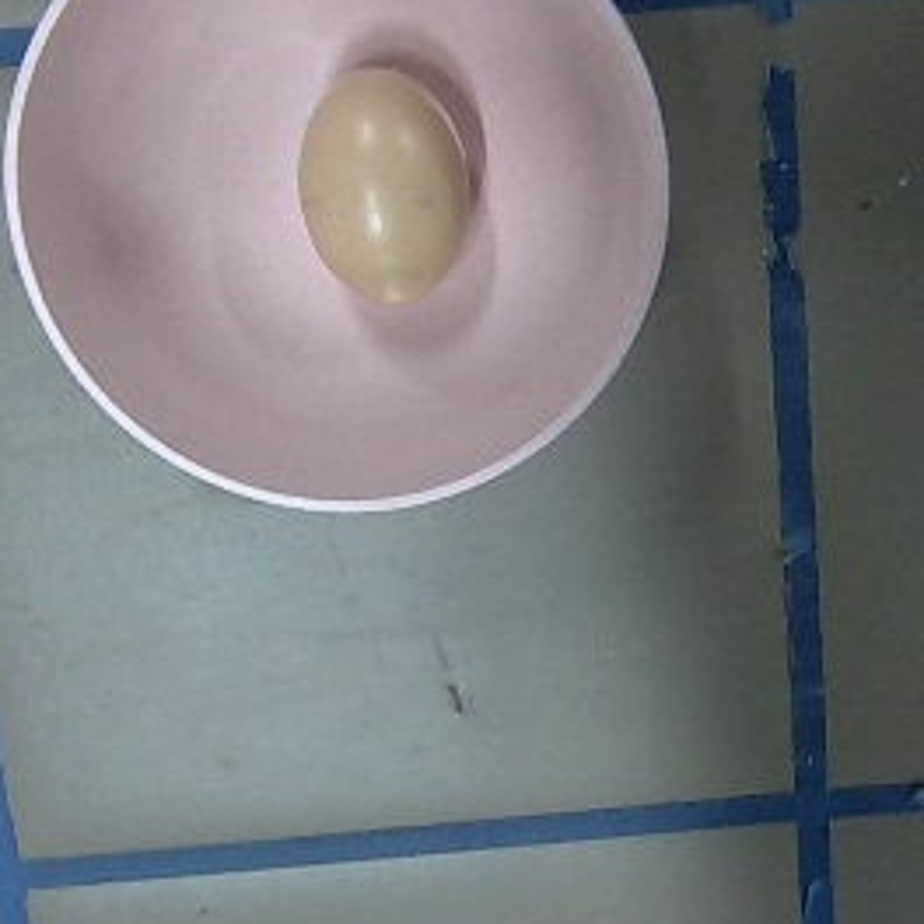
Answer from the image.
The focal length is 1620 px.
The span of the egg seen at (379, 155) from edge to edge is 4.2 cm.
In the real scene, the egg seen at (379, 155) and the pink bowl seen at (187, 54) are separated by 5.8 cm, point to point.
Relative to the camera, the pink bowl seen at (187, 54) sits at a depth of 40.5 cm.
